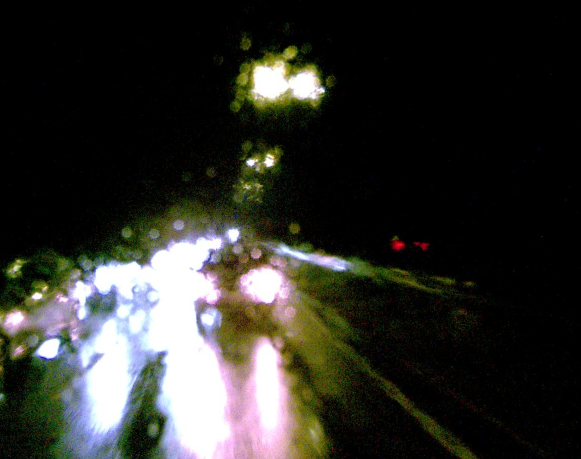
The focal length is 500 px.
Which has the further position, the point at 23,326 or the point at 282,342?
the point at 282,342

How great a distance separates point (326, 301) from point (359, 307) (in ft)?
4.18

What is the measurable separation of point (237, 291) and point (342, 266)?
20.0 feet

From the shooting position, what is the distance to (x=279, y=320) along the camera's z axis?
938 cm

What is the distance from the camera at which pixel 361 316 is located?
10.0 metres

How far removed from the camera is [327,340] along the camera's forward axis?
8030 millimetres

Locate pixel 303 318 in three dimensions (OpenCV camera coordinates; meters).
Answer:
(0.26, 1.76, 9.98)

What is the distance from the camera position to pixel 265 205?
58.6m

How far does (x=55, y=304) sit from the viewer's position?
6646 mm

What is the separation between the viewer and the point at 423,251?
100 feet

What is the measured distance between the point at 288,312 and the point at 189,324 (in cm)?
285

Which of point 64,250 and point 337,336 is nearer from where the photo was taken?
point 337,336

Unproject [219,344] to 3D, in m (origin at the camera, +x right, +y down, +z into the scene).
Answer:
(-1.19, 1.95, 8.29)

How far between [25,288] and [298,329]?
472cm

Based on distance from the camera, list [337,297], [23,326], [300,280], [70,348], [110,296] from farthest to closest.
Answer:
[300,280] > [337,297] > [110,296] > [70,348] > [23,326]

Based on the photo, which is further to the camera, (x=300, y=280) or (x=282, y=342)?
(x=300, y=280)

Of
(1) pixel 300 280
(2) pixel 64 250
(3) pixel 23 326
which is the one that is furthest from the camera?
(2) pixel 64 250

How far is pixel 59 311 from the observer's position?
6.76 meters

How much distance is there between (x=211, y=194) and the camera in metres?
8.79

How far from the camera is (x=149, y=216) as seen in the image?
76942 millimetres

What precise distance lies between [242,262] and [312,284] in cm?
692

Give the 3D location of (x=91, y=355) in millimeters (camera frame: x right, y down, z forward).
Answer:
(-2949, 1882, 7012)

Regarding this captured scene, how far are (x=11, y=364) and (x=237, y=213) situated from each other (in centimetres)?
493
